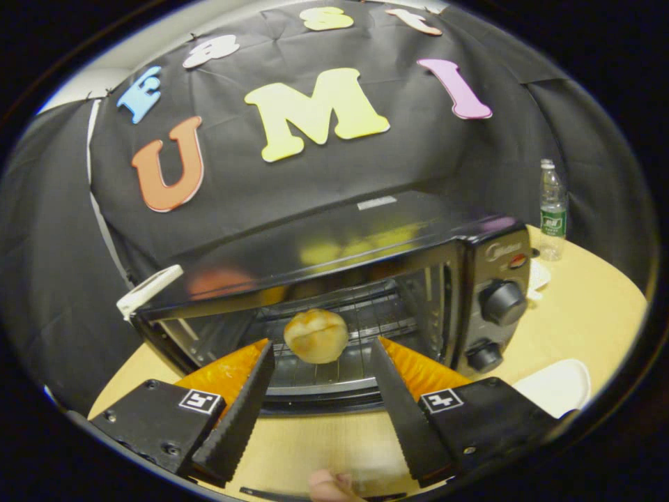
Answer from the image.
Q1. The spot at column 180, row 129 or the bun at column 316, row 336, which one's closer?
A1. The bun at column 316, row 336.

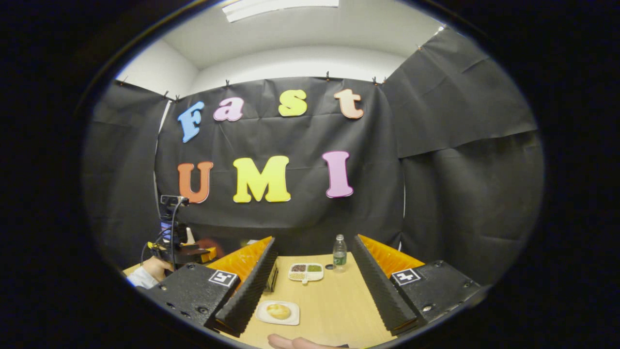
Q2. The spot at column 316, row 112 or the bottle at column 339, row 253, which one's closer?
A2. The bottle at column 339, row 253.

